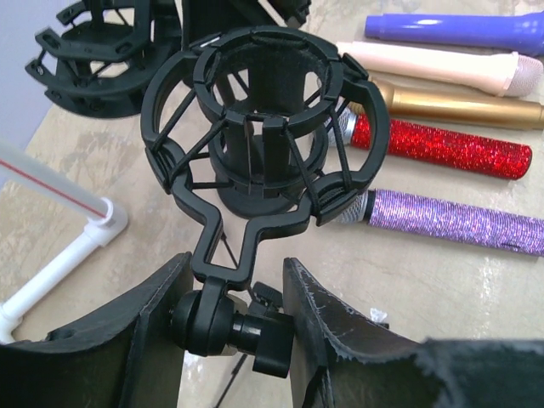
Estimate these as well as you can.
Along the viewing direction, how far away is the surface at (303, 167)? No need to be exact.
14 centimeters or so.
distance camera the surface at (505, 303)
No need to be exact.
38 centimeters or so.
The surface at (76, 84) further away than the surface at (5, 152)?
nope
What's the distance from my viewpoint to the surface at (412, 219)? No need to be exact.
Roughly 38 centimeters.
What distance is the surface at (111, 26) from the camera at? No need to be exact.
Roughly 21 centimeters.
